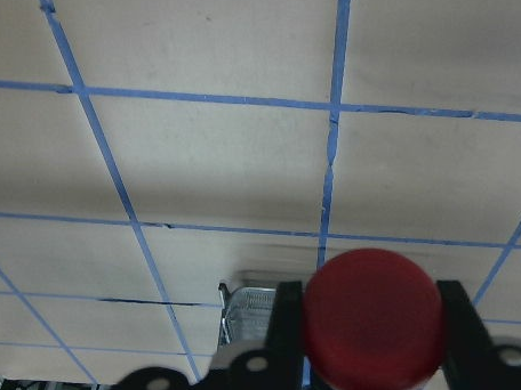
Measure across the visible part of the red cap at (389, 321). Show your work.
Real size ~ 3.4 cm
Endpoints: (304, 321), (442, 321)
Apparent size = 442 - 304 = 138 px
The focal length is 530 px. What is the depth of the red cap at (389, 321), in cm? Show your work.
Distance = focal length * real size / apparent size = 530 * 3.4 / 138 = 13.1 cm
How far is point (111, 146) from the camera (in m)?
0.560
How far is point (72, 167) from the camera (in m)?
0.590
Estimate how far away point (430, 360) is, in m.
0.126
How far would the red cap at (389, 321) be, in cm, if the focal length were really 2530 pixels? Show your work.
Distance = focal length * real size / apparent size = 2530 * 3.4 / 138 = 62.3 cm
